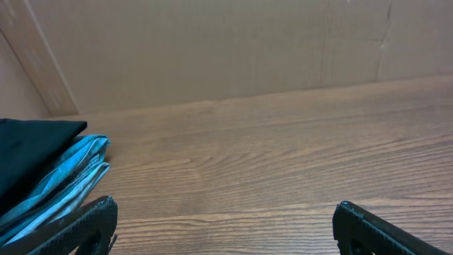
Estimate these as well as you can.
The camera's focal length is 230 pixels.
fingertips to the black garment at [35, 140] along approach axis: 21.1 cm.
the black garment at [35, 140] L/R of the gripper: Left.
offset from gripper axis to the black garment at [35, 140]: 27.2 cm to the left / 8.6 cm down.
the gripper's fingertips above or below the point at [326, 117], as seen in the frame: Below.
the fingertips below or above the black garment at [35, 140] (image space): Below.
